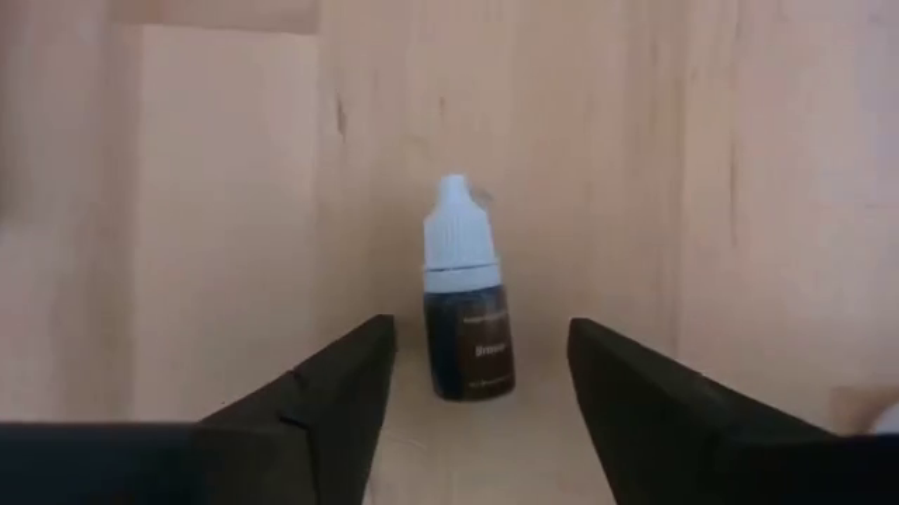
Prompt: Would you mind estimating how wide the blue-capped teal vial is (meters)? Just the number.
Response: 0.016

Prompt: Estimate the actual length of the blue-capped teal vial. Measure in meters. Just the number.
Response: 0.049

Prompt: Where along the depth axis is the blue-capped teal vial, counting from the camera (meters)? Just the number.
Response: 0.094

